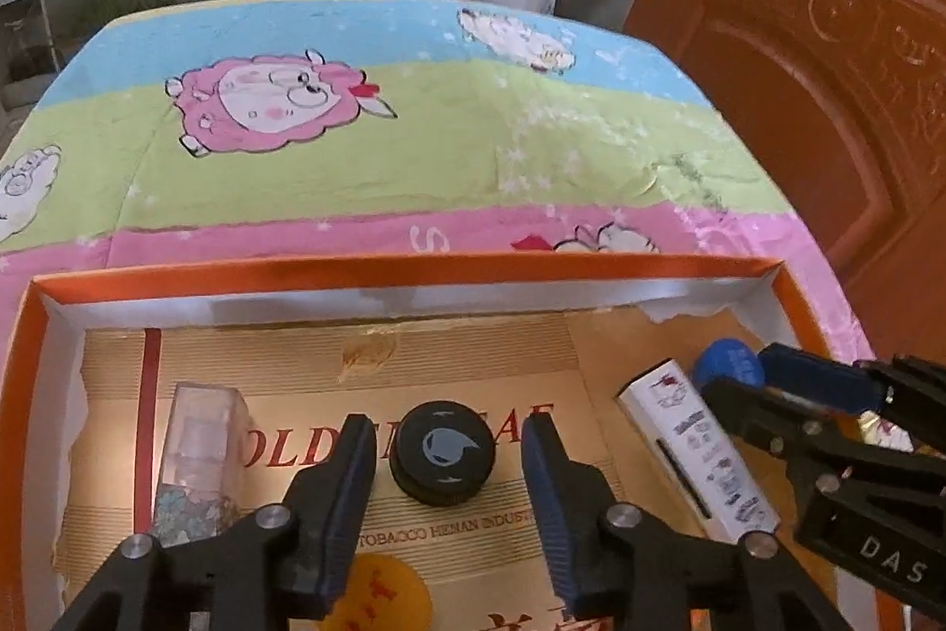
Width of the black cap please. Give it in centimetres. 2.8 centimeters.
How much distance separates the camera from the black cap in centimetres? 12.3 centimeters.
